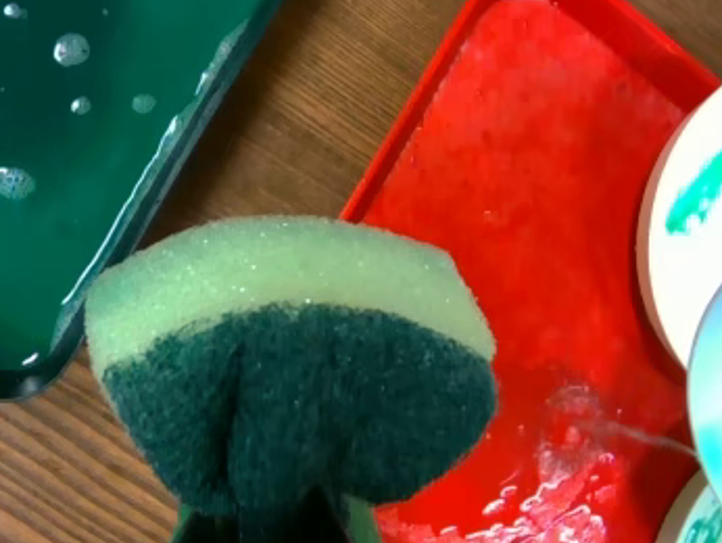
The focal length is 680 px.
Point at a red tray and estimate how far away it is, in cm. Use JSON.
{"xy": [560, 90], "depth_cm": 33.3}
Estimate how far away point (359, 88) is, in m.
0.311
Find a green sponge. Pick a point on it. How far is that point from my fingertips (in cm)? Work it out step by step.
Where the fingertips would meet: at (258, 519), depth ≈ 9.5 cm
Green sponge: at (291, 339), depth ≈ 7.6 cm
Forward = object depth − fingertip depth = 7.6 − 9.5 = -1.9 cm
Right of the fingertips ≈ 0.4 cm
Down from the fingertips ≈ -2.7 cm
Distance = √(forward² + right² + down²) = √((-1.9)² + 0.4² + (-2.7)²) = 3.3 cm
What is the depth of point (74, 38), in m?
0.279
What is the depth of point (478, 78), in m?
0.323
